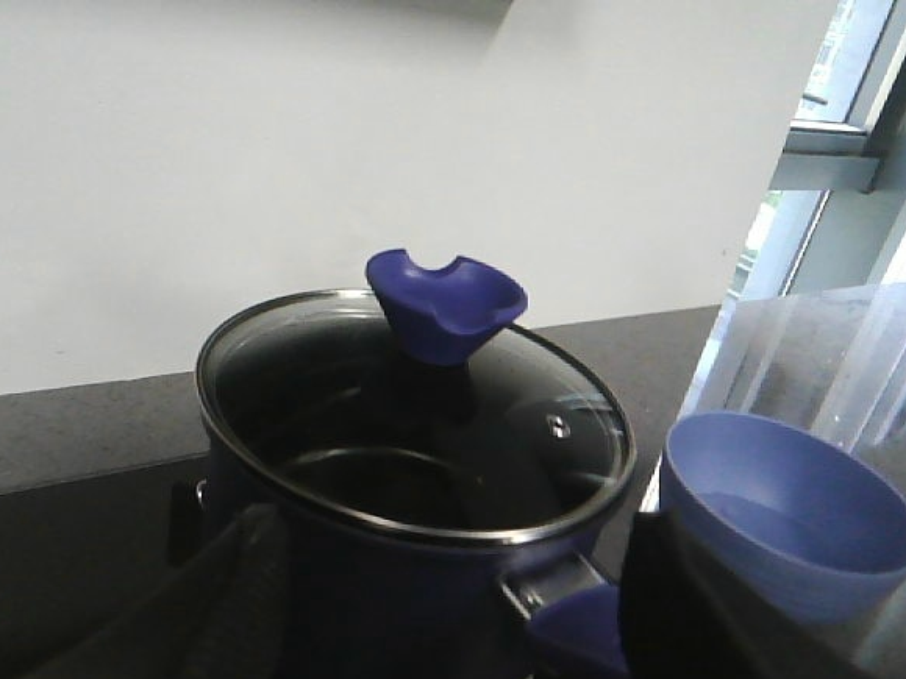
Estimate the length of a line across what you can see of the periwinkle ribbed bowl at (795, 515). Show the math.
Real size ~ 14.6 cm
Edge pixels: (684, 419), (888, 593)
Size in the image = sqrt((888 - 684)**2 + (593 - 419)**2) = 268 px
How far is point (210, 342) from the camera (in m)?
0.295
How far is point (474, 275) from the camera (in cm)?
29.6
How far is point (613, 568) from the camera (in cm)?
44.2
